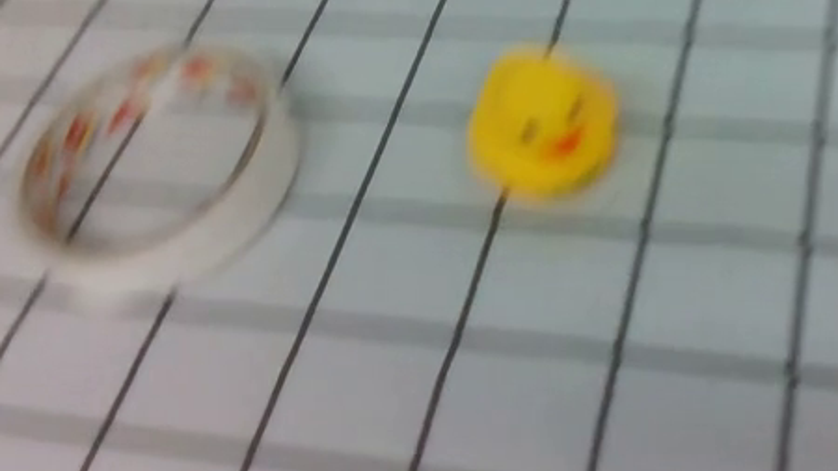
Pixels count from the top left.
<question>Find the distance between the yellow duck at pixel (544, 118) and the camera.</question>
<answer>About 0.336 meters</answer>
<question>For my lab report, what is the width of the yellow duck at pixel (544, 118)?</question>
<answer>About 0.046 meters</answer>
